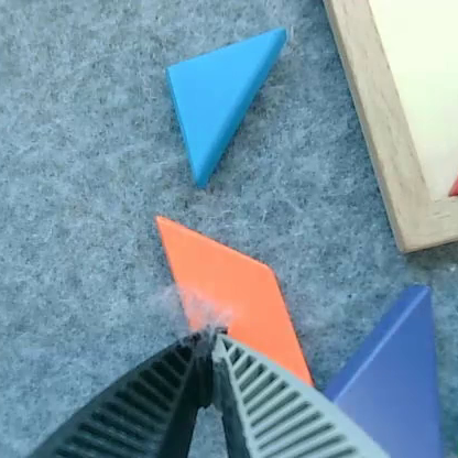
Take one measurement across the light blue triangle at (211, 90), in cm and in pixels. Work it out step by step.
Physical size ≈ 2.4 cm
Endpoints: (169, 67), (246, 110)
Size in the image = √((246 - 169)² + (110 - 67)²) = 88 px
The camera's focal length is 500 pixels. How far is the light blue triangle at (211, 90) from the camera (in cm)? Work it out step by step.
Depth = focal length × physical size / size in the image = 500 × 2.4 / 88 = 13.6 cm
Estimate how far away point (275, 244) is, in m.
0.136
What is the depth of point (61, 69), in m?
0.151
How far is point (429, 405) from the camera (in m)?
0.117
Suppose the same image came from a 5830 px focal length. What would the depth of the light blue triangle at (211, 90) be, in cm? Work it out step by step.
Depth = focal length × physical size / size in the image = 5830 × 2.4 / 88 = 159.0 cm
